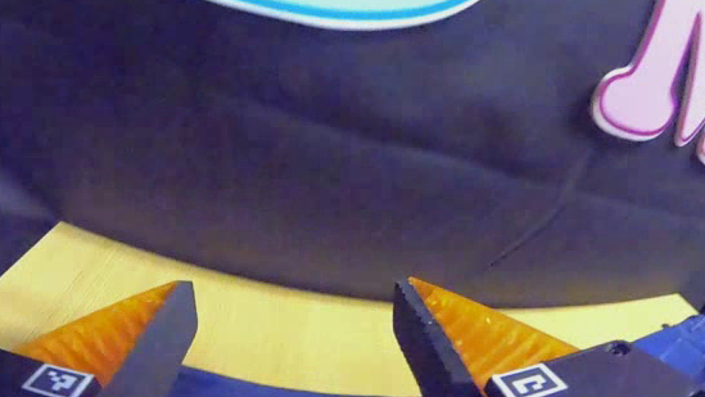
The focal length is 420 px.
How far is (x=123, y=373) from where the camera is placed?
0.274ft

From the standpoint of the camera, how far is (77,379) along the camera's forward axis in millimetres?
70

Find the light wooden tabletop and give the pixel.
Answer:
(272,333)

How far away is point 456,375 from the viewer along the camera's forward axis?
0.308ft

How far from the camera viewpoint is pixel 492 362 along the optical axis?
98 mm

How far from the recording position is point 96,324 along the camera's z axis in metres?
0.103

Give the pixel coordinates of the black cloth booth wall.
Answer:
[16, 58]

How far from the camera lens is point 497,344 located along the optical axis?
0.106 meters

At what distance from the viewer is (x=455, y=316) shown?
0.126 meters
